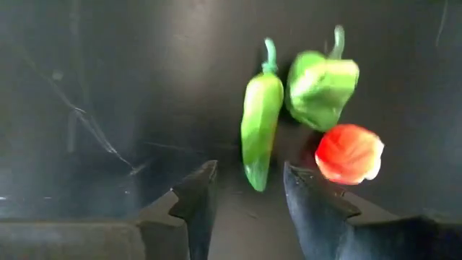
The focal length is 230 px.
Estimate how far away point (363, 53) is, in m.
0.123
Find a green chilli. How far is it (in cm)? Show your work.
Location: (260, 130)
Endpoints: (247, 178), (274, 45)
Size in pixels = √((274 − 247)² + (178 − 45)²) = 136 px
Physical size ≈ 6.4 cm
Depth = focal length × physical size ÷ size in pixels = 230 × 6.4 ÷ 136 = 10.8 cm
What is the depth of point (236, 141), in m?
0.112
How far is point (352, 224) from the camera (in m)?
0.057
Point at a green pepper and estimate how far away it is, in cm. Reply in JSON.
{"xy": [323, 81], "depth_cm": 8.9}
